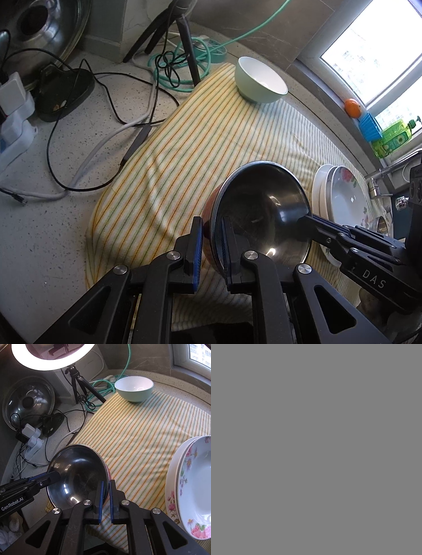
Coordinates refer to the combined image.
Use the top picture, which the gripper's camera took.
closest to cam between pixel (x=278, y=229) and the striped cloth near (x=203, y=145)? pixel (x=278, y=229)
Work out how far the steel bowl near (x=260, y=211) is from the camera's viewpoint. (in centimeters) 16.7 cm
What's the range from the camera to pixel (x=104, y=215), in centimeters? 15.8 cm
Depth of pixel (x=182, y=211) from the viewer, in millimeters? 193 mm
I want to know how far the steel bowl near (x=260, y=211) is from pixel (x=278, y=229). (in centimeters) 2.8 cm
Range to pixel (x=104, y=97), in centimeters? 24.8 cm
